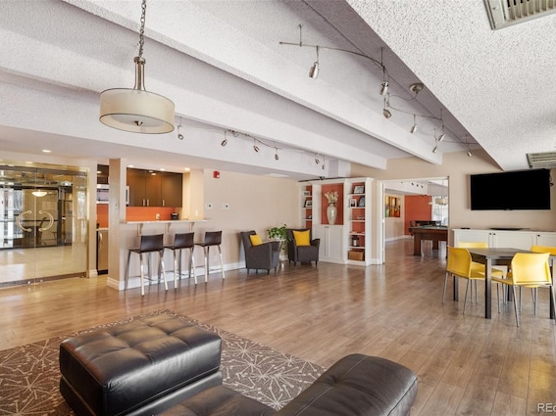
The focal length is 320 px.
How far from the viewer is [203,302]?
4.91 meters

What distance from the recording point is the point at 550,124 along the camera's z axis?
3231 mm

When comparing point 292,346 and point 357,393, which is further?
point 292,346

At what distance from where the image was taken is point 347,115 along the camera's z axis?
12.7ft

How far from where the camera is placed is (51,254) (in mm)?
6783

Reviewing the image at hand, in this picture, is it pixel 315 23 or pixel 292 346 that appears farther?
pixel 292 346

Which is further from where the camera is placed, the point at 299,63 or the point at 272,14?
the point at 299,63

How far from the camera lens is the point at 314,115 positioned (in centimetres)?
465

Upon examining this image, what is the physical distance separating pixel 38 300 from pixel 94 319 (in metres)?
1.60

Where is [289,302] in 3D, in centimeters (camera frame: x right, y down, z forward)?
(19, 146, 489)

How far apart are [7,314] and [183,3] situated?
4.64m

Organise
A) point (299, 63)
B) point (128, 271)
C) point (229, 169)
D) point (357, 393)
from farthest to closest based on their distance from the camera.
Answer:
point (229, 169), point (128, 271), point (299, 63), point (357, 393)

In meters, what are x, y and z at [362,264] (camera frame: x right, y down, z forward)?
(2.19, 1.47, 8.21)

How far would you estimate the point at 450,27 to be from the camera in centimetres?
162

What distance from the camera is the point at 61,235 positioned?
6.87 m

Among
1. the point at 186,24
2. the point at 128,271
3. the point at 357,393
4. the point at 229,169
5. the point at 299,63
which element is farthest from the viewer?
the point at 229,169

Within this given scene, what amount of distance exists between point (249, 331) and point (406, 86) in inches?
132

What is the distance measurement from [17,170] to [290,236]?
601 cm

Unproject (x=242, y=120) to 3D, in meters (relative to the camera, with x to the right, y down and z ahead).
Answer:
(-0.47, -1.17, 4.28)

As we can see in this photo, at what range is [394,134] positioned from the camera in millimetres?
4981

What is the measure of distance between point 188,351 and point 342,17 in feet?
8.78

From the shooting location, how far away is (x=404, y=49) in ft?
6.11

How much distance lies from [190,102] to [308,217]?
6471 mm
